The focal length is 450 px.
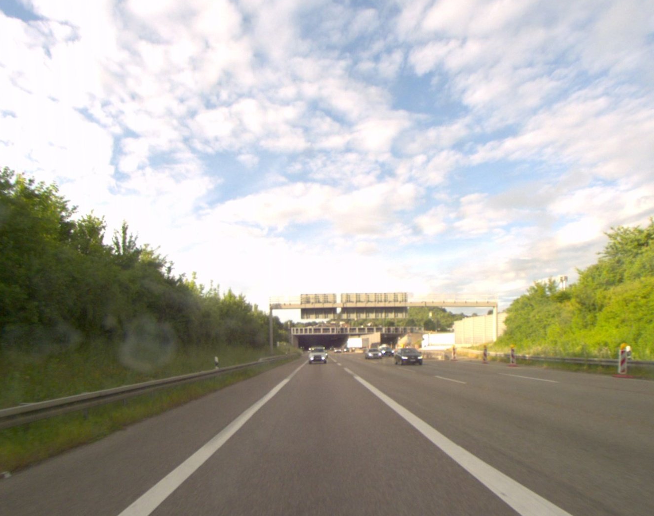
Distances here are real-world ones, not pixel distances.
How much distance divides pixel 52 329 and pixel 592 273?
49396 millimetres

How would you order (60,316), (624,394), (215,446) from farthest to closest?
(60,316) > (624,394) > (215,446)

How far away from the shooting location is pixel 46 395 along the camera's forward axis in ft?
35.4

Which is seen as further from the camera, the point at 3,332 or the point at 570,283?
the point at 570,283

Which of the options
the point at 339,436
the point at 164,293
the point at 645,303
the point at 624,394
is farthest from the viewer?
the point at 645,303

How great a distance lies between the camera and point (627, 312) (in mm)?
31714

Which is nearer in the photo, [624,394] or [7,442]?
[7,442]

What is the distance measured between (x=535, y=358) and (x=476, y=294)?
29.4 m

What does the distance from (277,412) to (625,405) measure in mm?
8748

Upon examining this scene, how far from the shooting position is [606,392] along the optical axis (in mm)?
13583

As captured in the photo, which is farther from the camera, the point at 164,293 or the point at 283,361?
the point at 283,361

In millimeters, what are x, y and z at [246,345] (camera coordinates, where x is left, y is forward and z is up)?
(9874, 53471, -10664)

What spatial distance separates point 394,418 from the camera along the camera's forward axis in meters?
9.61

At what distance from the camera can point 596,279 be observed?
4712 cm

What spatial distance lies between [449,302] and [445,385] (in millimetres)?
47121

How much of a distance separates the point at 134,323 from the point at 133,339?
2725mm

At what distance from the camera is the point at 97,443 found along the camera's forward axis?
25.6ft

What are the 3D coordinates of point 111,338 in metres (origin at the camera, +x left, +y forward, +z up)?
(10.54, 21.44, -3.92)

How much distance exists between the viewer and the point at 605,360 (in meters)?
23.1

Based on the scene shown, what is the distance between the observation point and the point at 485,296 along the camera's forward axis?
208 feet

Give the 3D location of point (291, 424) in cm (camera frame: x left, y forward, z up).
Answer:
(79, 935, -364)

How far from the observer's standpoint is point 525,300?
52290mm

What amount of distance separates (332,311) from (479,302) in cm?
2015
